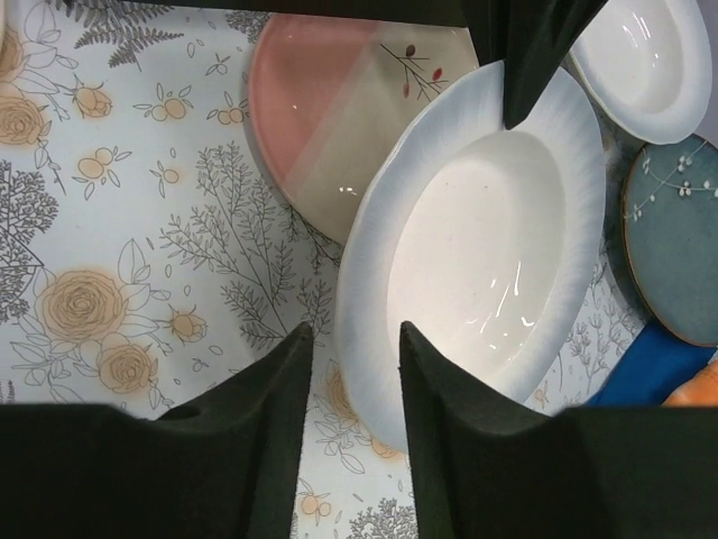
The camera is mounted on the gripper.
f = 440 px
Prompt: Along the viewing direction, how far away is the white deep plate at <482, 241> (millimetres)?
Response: approx. 245mm

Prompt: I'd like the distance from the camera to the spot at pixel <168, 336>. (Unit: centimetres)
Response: approx. 25.5cm

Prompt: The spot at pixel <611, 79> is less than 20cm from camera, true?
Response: no

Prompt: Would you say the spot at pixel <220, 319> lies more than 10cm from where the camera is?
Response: yes

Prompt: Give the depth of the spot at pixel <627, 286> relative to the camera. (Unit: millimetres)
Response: approx. 417mm

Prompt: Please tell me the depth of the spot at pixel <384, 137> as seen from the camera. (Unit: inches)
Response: approx. 12.5in

